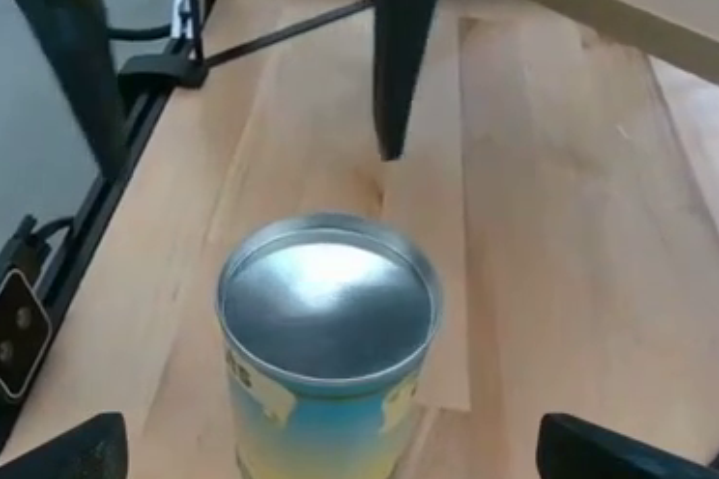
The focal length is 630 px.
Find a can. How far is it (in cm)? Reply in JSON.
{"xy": [329, 298], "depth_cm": 18.8}
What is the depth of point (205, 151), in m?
0.391
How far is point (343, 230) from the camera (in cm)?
20.2
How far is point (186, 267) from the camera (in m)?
0.330
